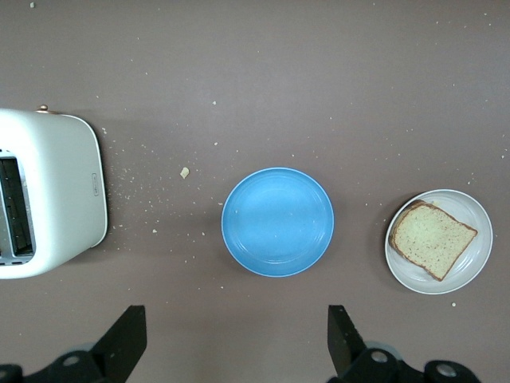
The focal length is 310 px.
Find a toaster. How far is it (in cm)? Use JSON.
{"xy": [56, 199], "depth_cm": 40.3}
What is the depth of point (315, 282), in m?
0.587
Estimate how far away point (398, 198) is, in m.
0.565
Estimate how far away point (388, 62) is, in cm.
52.7
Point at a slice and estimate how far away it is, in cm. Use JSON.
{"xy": [431, 239], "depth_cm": 55.7}
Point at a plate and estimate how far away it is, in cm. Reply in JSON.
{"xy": [470, 266], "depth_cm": 57.6}
